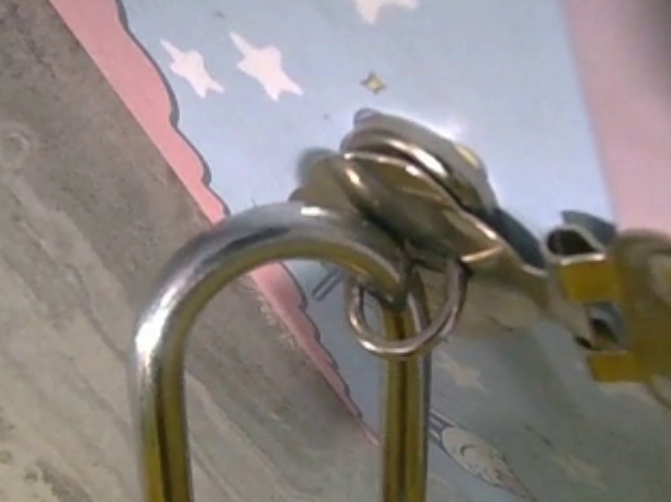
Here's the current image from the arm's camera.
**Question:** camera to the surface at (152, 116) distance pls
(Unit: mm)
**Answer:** 89 mm

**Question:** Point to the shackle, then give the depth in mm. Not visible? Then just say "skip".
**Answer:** (167, 411), 60 mm

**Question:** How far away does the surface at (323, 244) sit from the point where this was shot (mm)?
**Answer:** 62 mm

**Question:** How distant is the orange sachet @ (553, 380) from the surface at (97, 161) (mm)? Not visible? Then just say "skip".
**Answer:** skip

